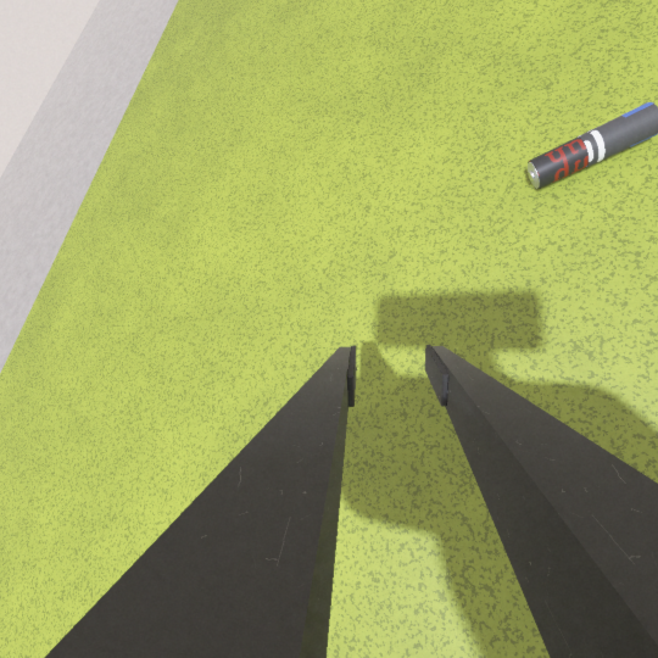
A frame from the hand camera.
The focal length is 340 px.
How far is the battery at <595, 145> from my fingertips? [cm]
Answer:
12.9cm
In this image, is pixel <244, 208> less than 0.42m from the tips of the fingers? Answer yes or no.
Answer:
yes
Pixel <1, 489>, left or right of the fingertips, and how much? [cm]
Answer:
left by 30.0cm
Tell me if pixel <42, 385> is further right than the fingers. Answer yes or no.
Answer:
no
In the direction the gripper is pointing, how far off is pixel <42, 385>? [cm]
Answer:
13.9cm
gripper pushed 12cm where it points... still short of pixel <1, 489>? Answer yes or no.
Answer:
no
